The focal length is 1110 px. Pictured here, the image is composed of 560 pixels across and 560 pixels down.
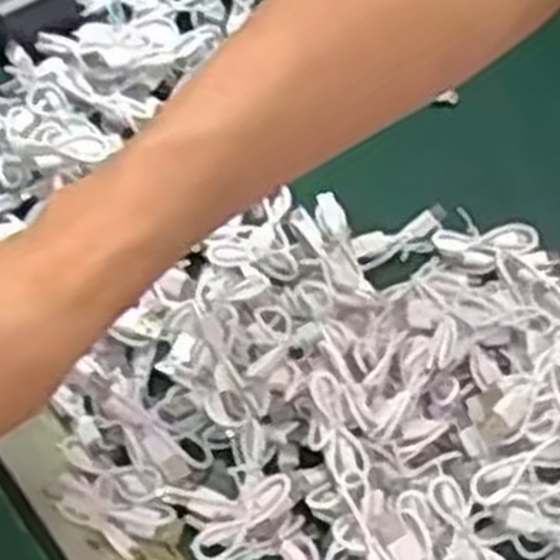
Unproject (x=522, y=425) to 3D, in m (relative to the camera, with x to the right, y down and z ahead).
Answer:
(0.108, 0.064, 0.486)

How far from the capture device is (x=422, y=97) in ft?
1.46

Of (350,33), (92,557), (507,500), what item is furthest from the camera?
(92,557)

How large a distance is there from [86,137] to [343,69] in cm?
25.3

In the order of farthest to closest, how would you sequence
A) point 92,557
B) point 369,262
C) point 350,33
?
1. point 369,262
2. point 92,557
3. point 350,33

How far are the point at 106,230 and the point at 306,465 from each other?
17.4 centimetres

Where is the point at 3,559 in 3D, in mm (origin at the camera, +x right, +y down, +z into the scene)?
(-137, 139, 560)

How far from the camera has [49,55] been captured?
70.4 centimetres

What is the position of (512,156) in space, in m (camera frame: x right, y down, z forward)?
(0.143, -0.076, 0.685)

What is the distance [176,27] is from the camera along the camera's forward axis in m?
0.72

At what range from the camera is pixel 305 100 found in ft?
1.40

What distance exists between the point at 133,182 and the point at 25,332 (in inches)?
2.67

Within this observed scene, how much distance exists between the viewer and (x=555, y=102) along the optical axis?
692 mm

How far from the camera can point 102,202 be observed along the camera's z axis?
0.43 meters

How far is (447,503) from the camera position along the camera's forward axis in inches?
18.99

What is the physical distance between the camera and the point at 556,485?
490 mm

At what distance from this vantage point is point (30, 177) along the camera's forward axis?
0.65m

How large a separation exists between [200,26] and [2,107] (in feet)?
0.43

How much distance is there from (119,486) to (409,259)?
7.78 inches

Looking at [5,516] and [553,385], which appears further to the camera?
[5,516]

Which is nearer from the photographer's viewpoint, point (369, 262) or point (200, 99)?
point (200, 99)

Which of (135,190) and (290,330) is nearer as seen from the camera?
(135,190)

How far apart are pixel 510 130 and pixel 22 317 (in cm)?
37.6
